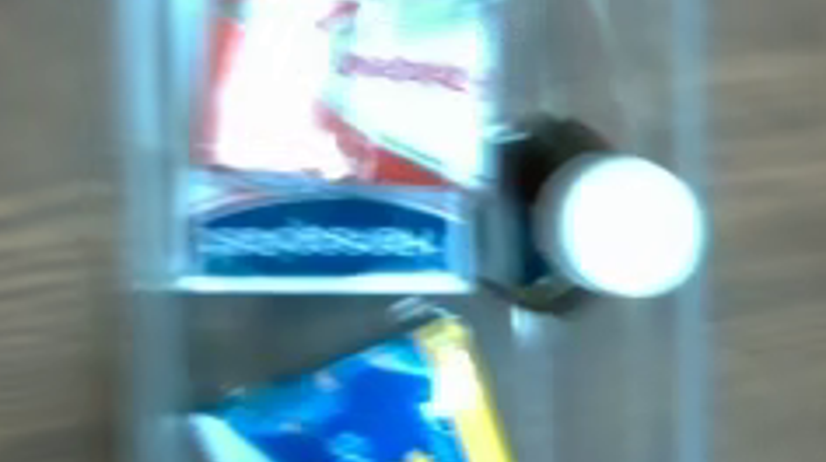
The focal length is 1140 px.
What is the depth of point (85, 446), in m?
0.354
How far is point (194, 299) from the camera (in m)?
0.353
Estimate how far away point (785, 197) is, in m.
0.371
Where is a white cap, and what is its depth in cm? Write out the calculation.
Pixel: (617, 208)
Edge pixels: (621, 155), (621, 295)
Span in the image = 295 - 155 = 140 px
Actual span ≈ 3.0 cm
Distance from the camera = focal length * actual span / span in the image = 1140 * 3.0 / 140 = 24.4 cm
